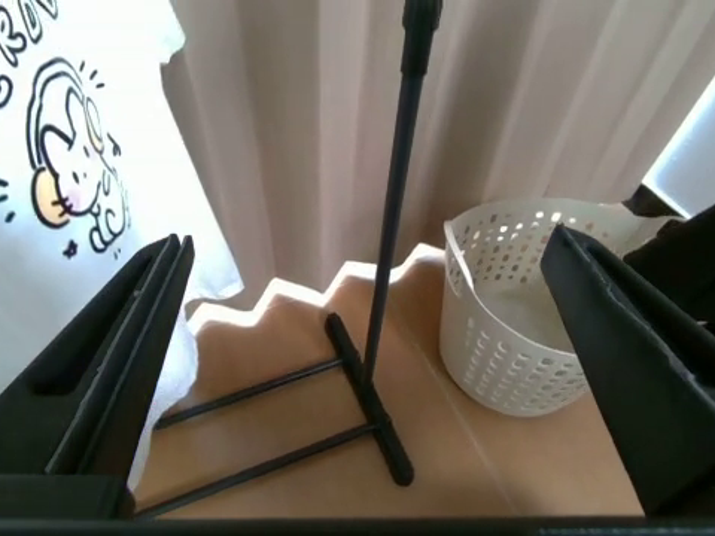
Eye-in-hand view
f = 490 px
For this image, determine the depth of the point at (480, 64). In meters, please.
0.895 m
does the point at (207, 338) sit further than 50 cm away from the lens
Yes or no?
yes
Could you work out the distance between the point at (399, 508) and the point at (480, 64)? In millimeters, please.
836 mm
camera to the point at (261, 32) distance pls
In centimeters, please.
69.7 cm
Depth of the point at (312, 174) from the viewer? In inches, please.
35.8 in
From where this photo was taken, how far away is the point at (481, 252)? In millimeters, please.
1118 mm
